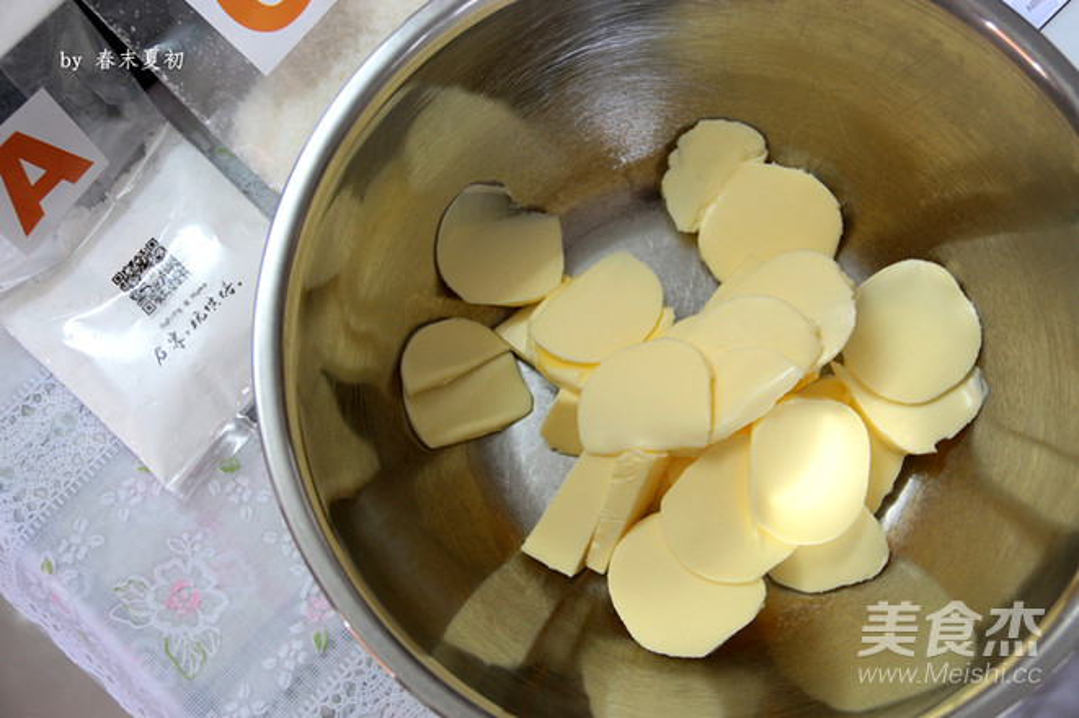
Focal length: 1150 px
The pale yellow butter slice located at [674, 596] has a depth from the camera of 0.29 metres.
The span of the pale yellow butter slice located at [674, 596] along its longest direction is 0.04 metres.
